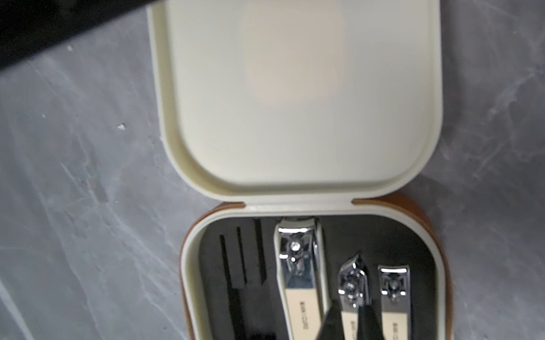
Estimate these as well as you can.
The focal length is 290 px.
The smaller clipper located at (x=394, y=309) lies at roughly 10.8 cm from the camera.
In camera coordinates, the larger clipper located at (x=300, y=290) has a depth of 12.1 cm.
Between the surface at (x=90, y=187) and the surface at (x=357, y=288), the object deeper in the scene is the surface at (x=90, y=187).
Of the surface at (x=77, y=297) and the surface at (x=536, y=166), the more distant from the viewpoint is the surface at (x=77, y=297).
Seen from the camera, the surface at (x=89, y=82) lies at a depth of 15.0 cm.
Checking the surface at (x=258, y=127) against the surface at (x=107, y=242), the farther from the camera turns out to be the surface at (x=107, y=242).
